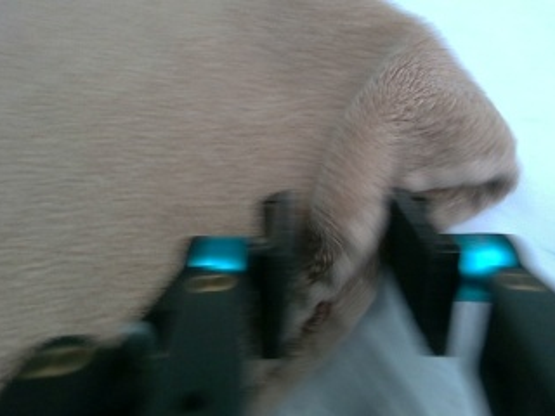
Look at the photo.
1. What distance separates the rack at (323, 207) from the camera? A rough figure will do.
I can't answer that: there isn't a rack in the photo.
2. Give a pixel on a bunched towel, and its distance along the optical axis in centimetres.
(108, 130), 13 cm
